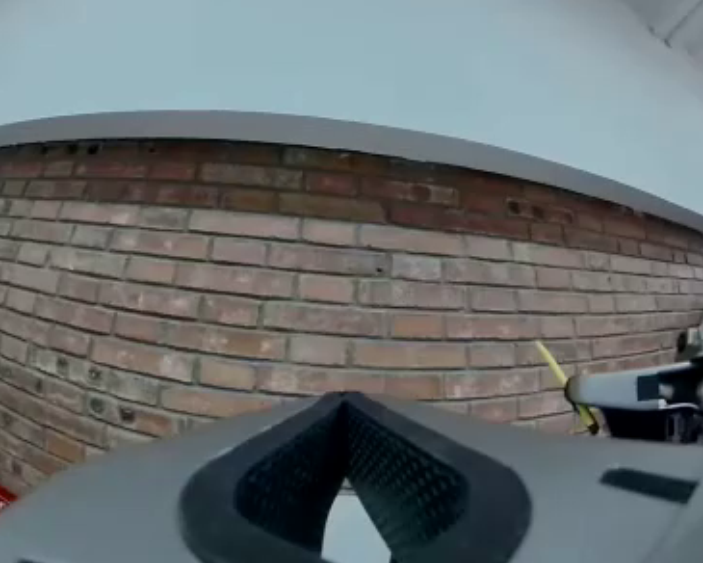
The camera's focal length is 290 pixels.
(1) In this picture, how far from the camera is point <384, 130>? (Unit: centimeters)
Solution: 49.5
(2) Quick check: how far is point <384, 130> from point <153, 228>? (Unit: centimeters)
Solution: 51.9
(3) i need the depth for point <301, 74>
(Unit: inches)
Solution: 18.9
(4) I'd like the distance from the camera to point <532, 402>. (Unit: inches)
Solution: 22.8
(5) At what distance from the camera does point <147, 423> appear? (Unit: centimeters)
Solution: 47.2
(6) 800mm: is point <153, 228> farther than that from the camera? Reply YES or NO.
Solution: NO
